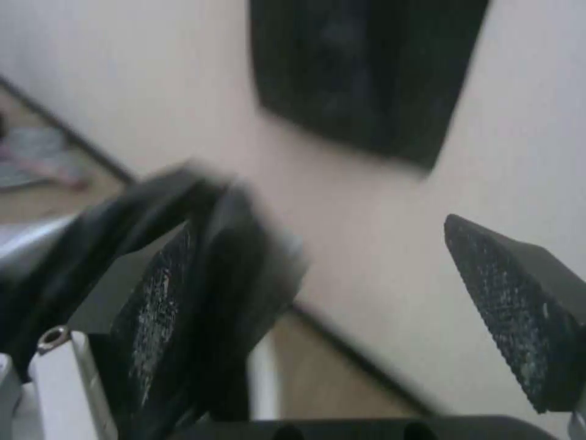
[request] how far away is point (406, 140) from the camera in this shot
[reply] It's 40.4 centimeters away.
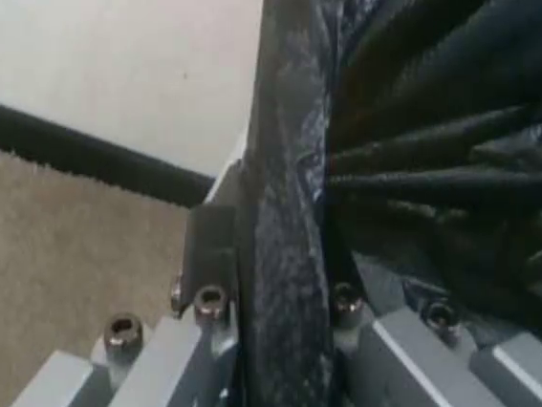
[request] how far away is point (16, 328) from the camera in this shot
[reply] It's 45.8 centimeters away.
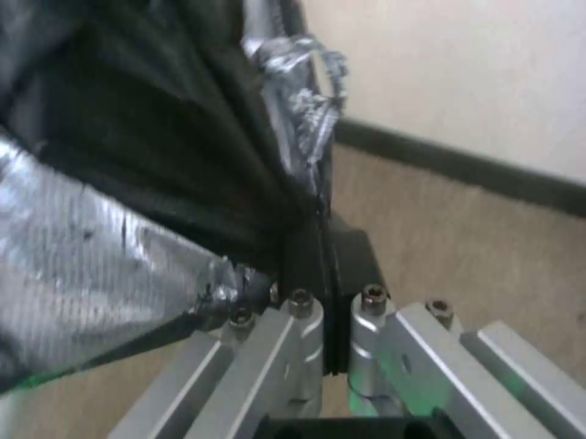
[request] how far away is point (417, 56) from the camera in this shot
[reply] It's 42.1 centimeters away.
